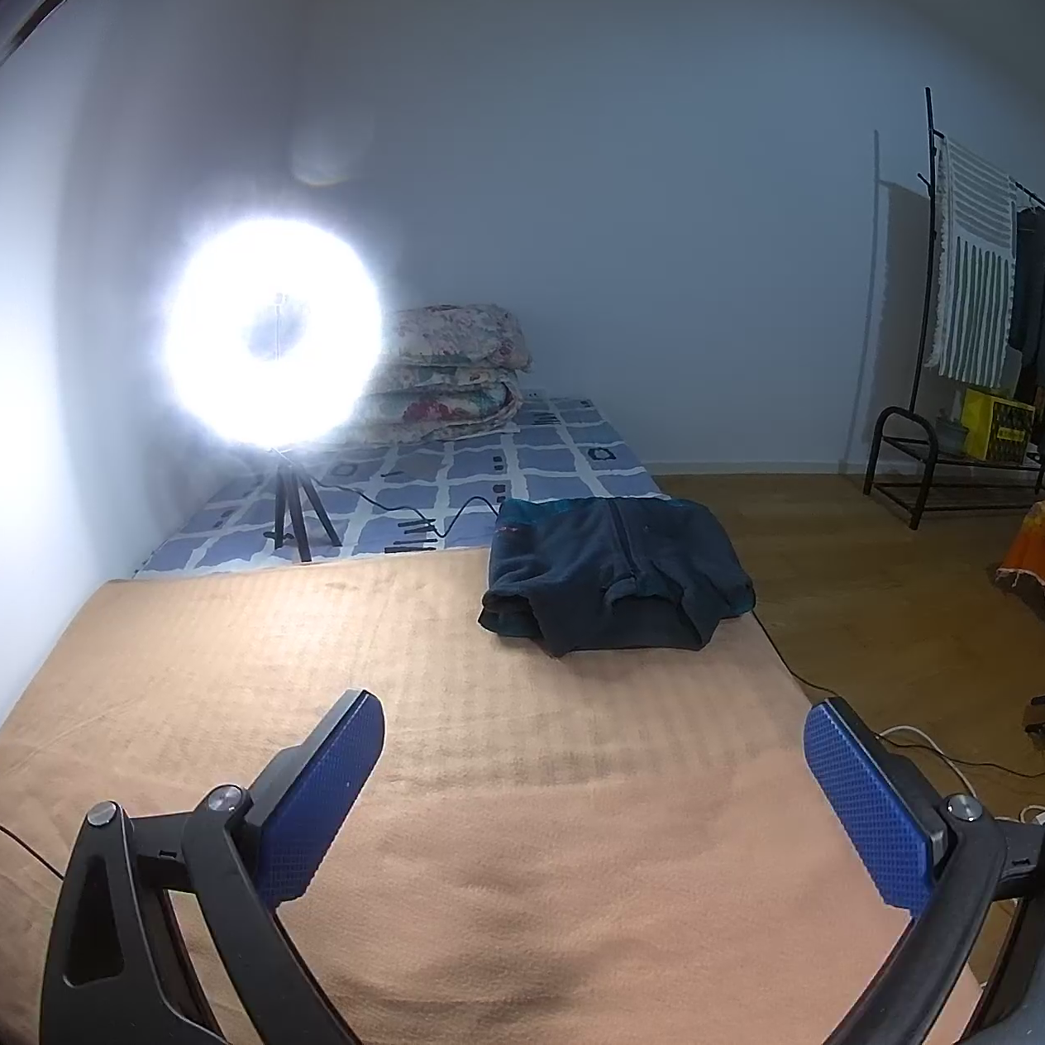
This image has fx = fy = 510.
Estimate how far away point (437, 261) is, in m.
1.471
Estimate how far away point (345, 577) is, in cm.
64.5
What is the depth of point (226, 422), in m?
0.621
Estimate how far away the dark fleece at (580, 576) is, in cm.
58.7
